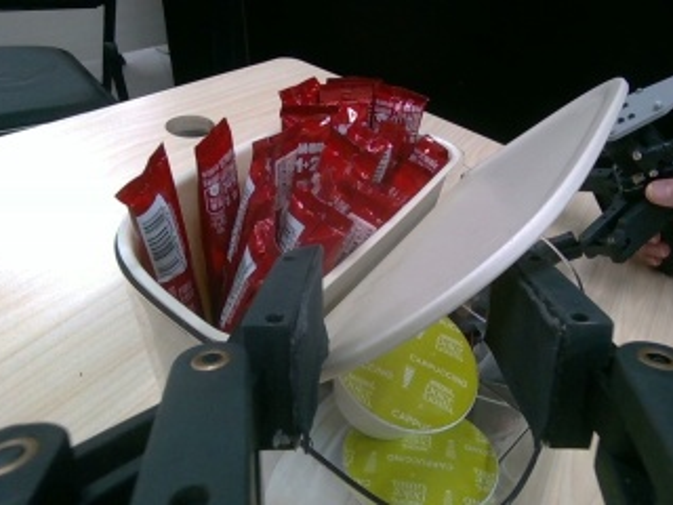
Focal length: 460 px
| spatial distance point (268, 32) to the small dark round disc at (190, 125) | 0.65 m |
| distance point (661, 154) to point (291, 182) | 0.29 m |
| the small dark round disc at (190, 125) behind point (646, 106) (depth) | 0.17 m |
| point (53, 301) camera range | 0.30 m |
